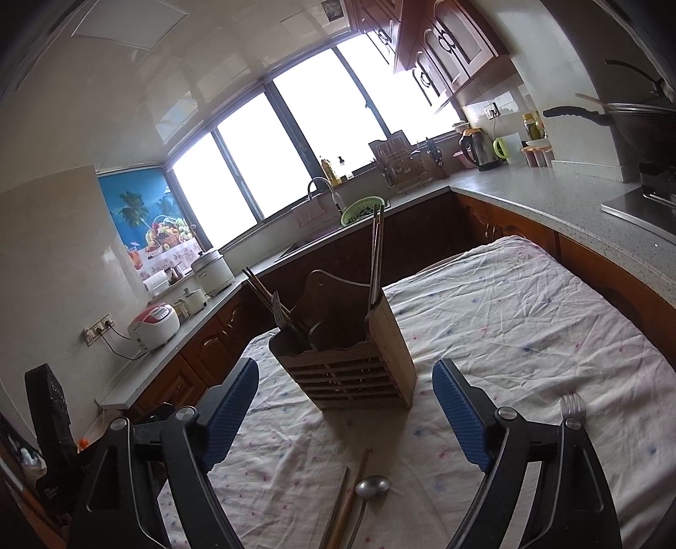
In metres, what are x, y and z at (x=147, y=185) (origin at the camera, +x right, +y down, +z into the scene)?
(-1.867, -0.997, 1.813)

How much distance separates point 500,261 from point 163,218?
2564 mm

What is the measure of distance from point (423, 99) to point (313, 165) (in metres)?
1.062

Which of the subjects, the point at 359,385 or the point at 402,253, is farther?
the point at 402,253

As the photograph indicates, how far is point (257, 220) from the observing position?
2.263 meters

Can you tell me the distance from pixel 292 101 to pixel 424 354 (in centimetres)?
229.7

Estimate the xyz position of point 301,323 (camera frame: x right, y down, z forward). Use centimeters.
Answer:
(-6.0, 4.7, 36.2)

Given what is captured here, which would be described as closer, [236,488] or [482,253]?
[236,488]

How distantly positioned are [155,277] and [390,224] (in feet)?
5.596

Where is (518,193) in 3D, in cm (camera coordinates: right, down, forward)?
(53.2, -29.5, 62.3)

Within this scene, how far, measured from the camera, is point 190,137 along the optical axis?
6.322 ft

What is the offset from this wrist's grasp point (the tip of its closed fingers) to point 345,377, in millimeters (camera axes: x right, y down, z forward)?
(1, 68, 172)

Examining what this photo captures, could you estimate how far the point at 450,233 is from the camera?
1.332 meters

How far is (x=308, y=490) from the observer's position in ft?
0.788

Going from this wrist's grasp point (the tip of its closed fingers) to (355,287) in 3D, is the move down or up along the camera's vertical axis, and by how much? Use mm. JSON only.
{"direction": "up", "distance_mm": 39}

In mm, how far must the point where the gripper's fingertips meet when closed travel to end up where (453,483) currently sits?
187

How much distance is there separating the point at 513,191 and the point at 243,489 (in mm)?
990

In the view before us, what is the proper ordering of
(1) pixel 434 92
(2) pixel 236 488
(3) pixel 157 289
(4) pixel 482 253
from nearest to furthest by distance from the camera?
(2) pixel 236 488
(4) pixel 482 253
(1) pixel 434 92
(3) pixel 157 289

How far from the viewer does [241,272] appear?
7.647 ft

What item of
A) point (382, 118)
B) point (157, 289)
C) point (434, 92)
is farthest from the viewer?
point (382, 118)

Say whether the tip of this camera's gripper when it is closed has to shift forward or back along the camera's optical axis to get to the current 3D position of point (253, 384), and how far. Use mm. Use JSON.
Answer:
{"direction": "back", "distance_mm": 18}

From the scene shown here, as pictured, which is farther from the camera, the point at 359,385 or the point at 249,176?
the point at 249,176

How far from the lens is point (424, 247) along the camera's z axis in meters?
1.402

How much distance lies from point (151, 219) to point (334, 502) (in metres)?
2.478

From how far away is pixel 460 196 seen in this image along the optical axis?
1.117m

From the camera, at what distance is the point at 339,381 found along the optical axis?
310mm

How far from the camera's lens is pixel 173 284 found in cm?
170.1
